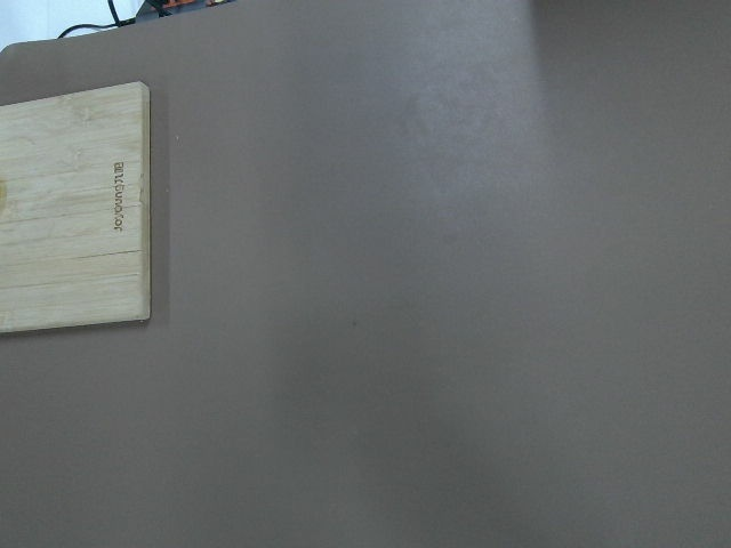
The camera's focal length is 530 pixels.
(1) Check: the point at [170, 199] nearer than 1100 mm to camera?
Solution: yes
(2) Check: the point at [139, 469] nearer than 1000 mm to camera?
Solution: yes
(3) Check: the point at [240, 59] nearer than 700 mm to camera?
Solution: yes
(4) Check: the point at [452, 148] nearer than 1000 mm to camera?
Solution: yes
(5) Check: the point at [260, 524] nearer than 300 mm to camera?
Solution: no
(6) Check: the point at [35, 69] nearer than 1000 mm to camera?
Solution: yes
